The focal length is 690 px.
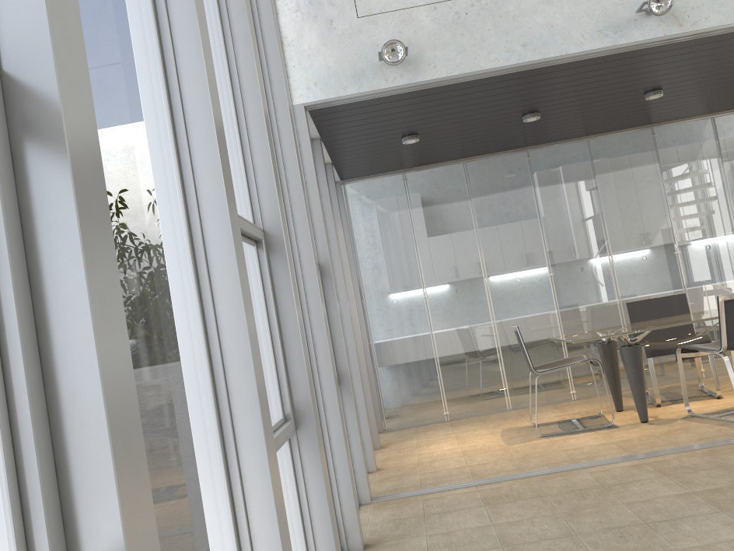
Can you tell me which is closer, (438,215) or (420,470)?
(420,470)

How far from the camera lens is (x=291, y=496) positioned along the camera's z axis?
103 inches

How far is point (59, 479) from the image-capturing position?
0.93m

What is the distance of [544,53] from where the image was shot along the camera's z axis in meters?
4.61

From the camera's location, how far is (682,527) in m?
3.15

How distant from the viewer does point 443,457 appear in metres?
5.49

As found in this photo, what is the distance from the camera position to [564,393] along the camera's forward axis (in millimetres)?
7159

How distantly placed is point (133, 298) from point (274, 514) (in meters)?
0.75

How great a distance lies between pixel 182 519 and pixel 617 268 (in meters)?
6.56

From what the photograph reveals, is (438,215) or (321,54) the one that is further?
(438,215)

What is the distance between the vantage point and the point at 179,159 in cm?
188

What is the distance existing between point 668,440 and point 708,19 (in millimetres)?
2860

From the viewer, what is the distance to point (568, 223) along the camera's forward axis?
7272mm

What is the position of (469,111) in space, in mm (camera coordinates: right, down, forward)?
(825, -1321, 5559)

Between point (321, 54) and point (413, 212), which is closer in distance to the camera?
point (321, 54)

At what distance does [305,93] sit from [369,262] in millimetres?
2947

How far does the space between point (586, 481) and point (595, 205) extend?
3880mm

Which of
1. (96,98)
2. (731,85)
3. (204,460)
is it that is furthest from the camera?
(731,85)

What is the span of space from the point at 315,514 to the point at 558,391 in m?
4.97

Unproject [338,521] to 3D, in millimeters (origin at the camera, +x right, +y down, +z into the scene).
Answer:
(-148, 1280, 3598)

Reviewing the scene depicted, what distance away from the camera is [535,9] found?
4637 millimetres

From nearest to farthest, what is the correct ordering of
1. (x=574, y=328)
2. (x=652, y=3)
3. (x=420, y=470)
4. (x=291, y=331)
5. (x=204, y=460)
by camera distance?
(x=204, y=460), (x=291, y=331), (x=652, y=3), (x=420, y=470), (x=574, y=328)

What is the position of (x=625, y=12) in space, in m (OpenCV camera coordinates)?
(1.73, -1.76, 4.60)
